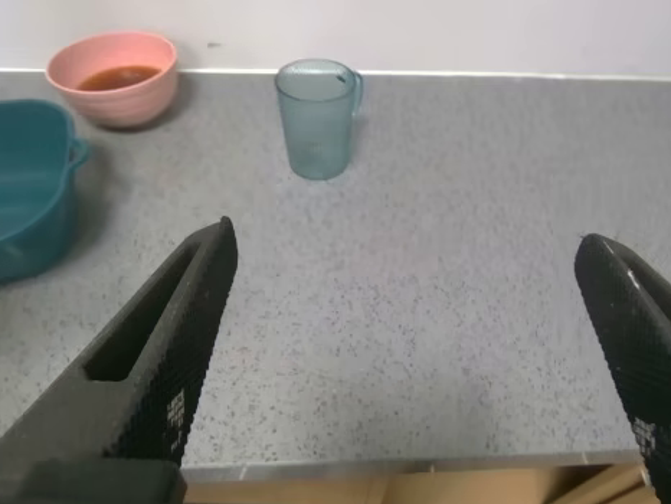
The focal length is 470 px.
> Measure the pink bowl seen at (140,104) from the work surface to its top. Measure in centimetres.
Its top is 6.4 centimetres up.
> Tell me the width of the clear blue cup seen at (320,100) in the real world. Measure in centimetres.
7.6 centimetres
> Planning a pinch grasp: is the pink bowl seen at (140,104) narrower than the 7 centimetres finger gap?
no
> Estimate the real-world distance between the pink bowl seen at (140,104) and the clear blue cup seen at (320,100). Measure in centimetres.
I'd say 21.4 centimetres.
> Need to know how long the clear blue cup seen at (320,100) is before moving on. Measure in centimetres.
I'd guess 13.2 centimetres.
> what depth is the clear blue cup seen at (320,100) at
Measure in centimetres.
I'd say 52.7 centimetres.
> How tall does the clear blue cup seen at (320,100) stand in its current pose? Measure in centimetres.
I'd say 10.9 centimetres.
